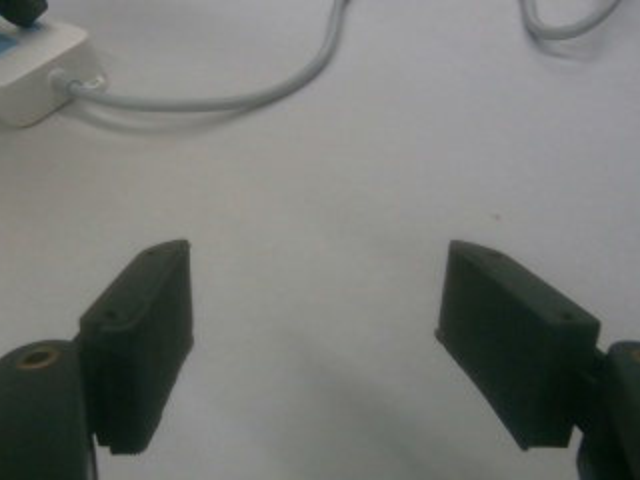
How far into the scene is pixel (197, 425), counting from the camera, in centimetres?
about 14.5 cm
How far into the scene is pixel (471, 217), counting from the camera, in centimetres?
about 19.6 cm
How far into the scene is pixel (109, 423), counting from the camera, in centimetres?
about 6.6 cm
How far into the scene is pixel (613, 375), counting from the camera, in centimetres?
about 6.7 cm
How far into the scene is pixel (239, 25), counting from the camera, in centimetres?
about 29.4 cm
How far into the scene is pixel (25, 147), counting from the camera, in centimetres?
about 22.9 cm
